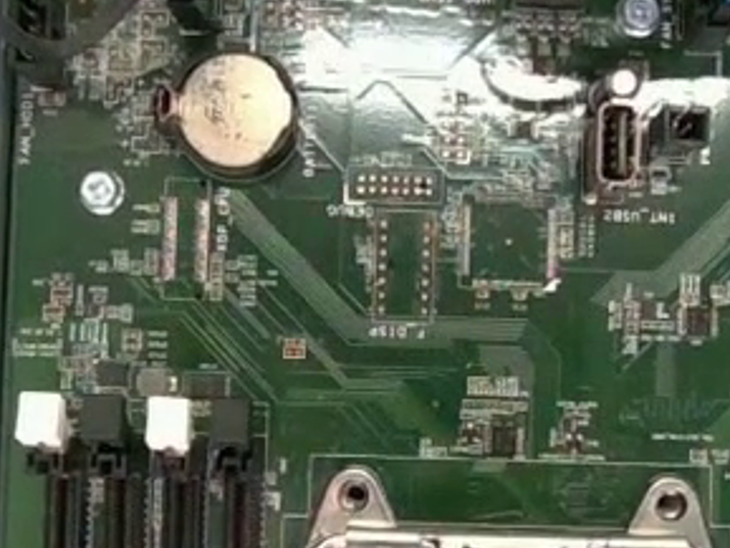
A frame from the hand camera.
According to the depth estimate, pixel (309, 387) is 17.7 centimeters from the camera.
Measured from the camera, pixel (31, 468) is 16.2 centimeters away.
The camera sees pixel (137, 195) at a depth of 18.2 centimeters.
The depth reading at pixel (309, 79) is 18.4 centimeters.
